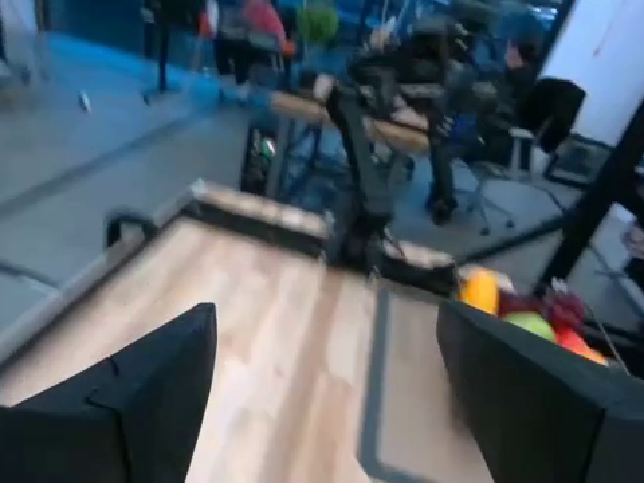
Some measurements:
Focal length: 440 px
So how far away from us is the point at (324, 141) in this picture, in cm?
The point at (324, 141) sits about 319.3 centimetres away.
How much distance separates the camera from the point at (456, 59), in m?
Depth: 0.589 metres.
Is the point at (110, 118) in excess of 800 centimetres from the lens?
Nope.
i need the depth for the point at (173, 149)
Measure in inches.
Roughly 130.8 inches.
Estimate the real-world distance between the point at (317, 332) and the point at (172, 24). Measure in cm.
Close to 435.1 centimetres.
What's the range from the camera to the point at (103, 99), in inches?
Estimated at 156.0 inches.
